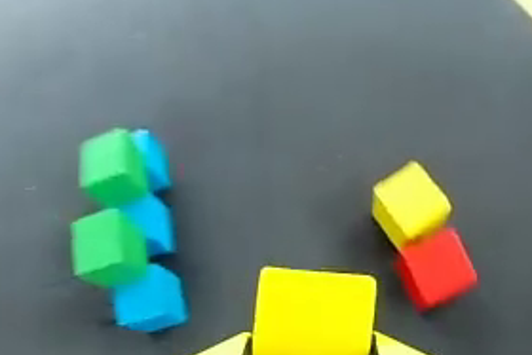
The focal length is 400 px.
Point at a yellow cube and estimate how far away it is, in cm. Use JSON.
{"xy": [314, 319], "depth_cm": 10.2}
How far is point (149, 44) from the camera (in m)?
0.33
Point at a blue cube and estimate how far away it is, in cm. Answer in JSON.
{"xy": [149, 306], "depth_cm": 19.4}
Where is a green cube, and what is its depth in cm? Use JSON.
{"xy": [107, 243], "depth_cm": 18.0}
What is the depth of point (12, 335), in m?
0.22
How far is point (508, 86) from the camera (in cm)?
27.0
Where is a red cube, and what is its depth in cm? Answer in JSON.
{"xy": [436, 272], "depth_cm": 18.9}
